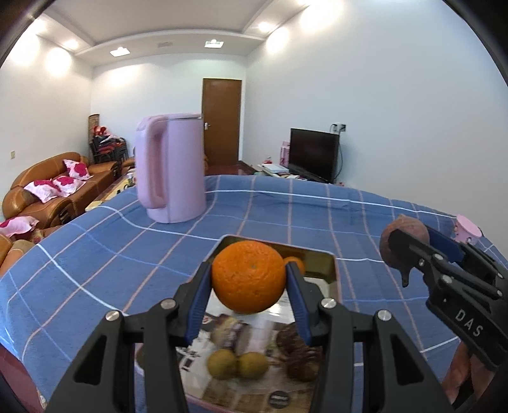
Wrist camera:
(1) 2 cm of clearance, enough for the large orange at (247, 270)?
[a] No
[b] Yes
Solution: [a] No
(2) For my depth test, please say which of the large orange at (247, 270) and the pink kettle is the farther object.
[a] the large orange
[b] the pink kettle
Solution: [b] the pink kettle
